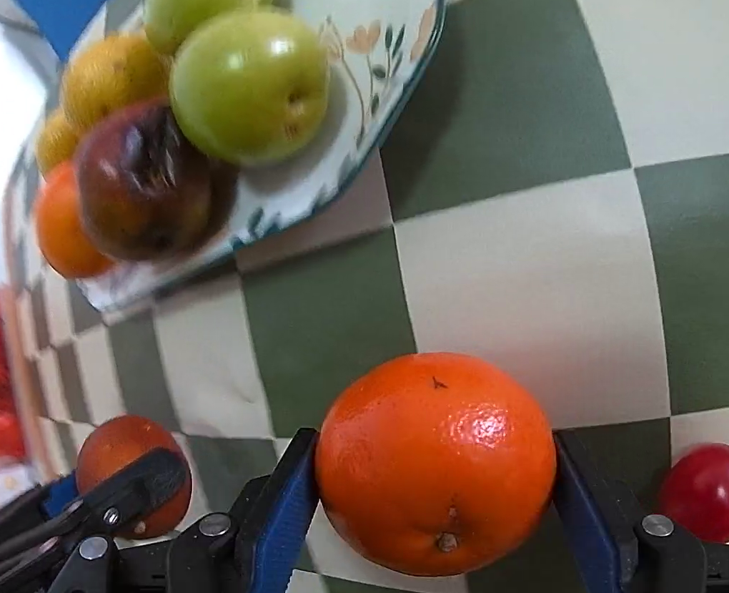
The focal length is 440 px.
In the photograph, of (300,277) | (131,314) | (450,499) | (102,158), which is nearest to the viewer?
(450,499)

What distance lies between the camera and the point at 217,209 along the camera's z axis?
157 mm

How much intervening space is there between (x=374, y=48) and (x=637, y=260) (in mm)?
104

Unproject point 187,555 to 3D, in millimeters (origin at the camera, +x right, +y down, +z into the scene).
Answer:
(-34, 46, 66)

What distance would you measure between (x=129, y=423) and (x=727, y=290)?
0.231m

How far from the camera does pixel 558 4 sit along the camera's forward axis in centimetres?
10.7

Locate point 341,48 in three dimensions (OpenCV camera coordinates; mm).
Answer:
(-11, -86, 137)

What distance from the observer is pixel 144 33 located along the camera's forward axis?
0.154 meters

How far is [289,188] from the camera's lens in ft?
0.473

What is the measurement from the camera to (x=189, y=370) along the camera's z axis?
212 mm

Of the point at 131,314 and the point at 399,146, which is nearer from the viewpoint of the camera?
the point at 399,146

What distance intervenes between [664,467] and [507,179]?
0.327 ft

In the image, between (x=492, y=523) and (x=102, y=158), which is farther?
(x=102, y=158)

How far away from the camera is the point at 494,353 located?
12.9 centimetres

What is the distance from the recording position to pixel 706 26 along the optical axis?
0.083m

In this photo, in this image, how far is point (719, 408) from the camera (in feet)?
0.303

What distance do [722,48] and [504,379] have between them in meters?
0.118

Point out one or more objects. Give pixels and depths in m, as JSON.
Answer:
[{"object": "red tomato", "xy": [710, 492], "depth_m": 0.082}, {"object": "checkered tablecloth", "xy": [724, 139], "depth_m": 0.086}, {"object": "bright orange", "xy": [436, 463], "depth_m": 0.081}]
